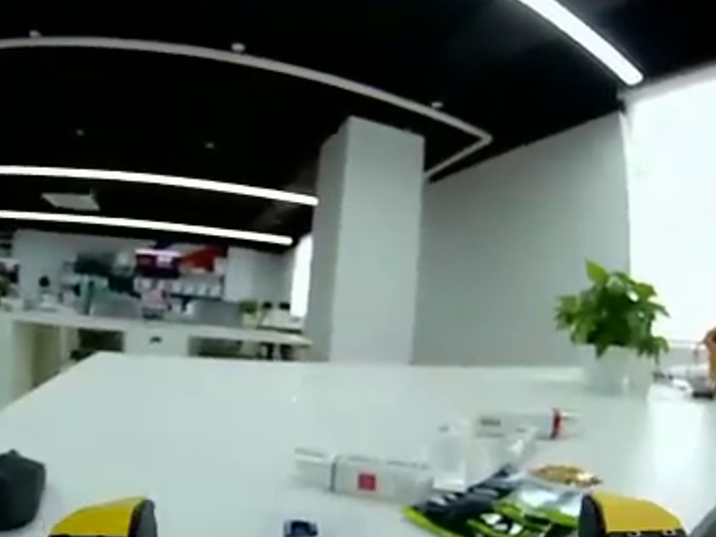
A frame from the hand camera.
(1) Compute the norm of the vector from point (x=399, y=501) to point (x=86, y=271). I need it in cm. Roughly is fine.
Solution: Somewhere around 586 cm.
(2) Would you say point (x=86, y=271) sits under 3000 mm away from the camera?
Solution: No.
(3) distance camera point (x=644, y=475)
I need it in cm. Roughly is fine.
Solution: It's about 32 cm away.
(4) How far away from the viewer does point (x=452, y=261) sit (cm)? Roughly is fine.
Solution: About 415 cm from the camera.
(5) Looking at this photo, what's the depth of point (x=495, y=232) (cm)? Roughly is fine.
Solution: Looks like 360 cm.
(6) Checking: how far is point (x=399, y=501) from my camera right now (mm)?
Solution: Somewhere near 294 mm.
